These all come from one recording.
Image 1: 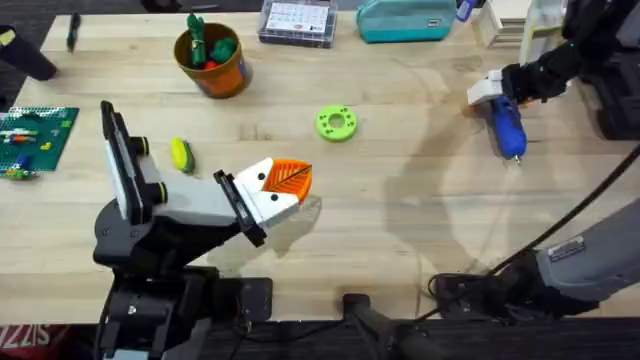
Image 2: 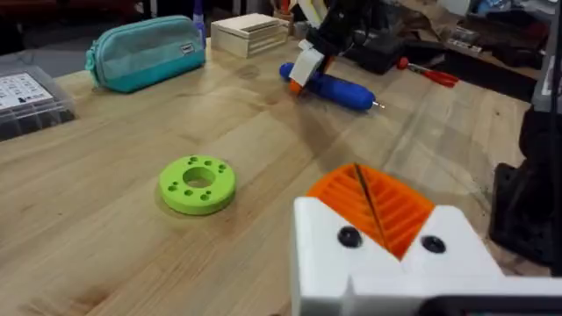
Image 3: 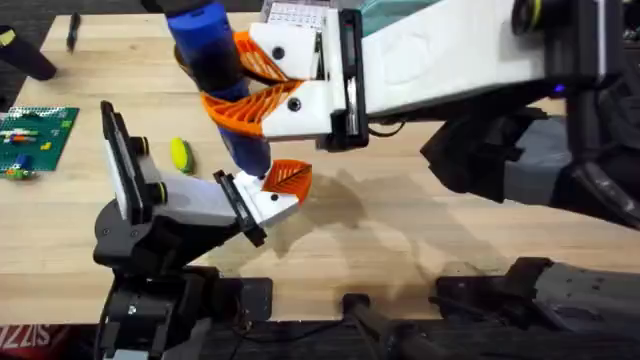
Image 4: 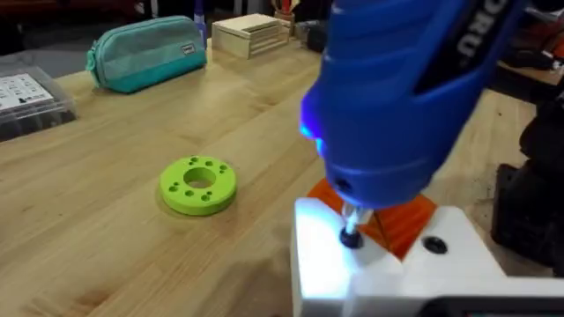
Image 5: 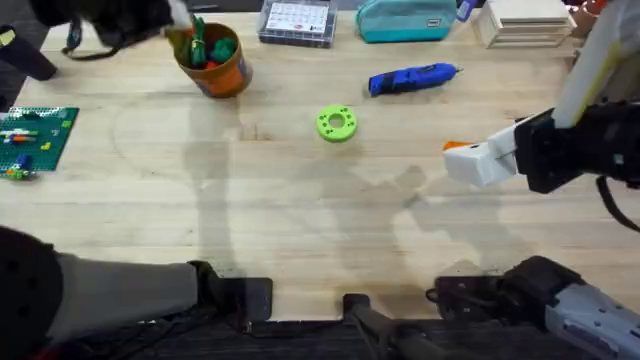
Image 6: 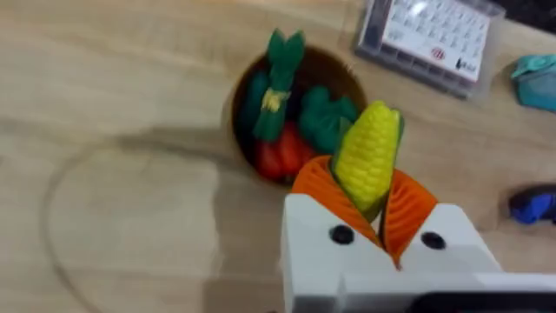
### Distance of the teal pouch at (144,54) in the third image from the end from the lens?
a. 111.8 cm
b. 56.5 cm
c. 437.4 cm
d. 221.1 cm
b

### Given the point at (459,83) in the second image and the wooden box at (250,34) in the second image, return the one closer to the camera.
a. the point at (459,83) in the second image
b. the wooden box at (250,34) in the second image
b

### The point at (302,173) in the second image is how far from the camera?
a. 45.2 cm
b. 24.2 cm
a

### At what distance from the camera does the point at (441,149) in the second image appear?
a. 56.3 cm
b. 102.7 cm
a

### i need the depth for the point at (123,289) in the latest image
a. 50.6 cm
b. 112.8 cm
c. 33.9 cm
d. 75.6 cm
c

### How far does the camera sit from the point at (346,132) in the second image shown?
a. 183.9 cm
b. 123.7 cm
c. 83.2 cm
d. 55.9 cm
d

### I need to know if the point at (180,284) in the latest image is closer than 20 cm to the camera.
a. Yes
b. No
b

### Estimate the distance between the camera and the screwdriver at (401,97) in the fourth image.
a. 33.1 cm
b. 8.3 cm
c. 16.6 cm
b

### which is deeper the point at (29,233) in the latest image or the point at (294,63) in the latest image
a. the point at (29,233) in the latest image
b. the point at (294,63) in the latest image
a

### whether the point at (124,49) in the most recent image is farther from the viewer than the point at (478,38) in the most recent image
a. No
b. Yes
a

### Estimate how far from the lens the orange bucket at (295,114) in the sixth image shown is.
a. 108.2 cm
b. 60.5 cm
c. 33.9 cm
c

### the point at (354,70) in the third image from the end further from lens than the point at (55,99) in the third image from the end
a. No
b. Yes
a

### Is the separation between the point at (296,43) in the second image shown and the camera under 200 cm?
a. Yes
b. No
a

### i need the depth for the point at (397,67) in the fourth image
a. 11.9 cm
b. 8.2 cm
b

